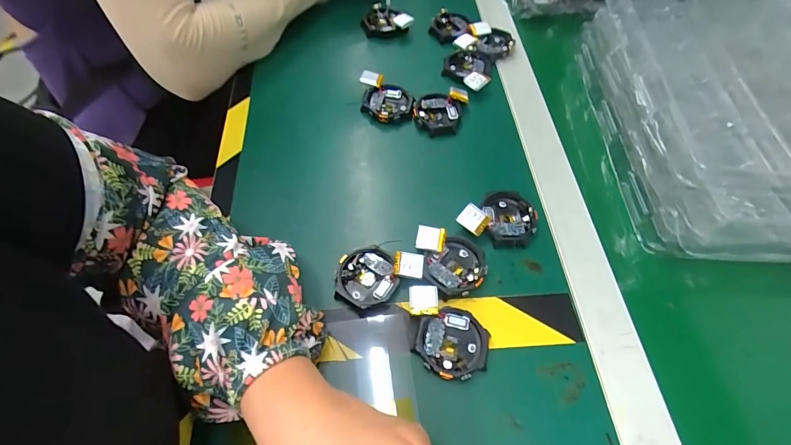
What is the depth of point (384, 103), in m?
0.405
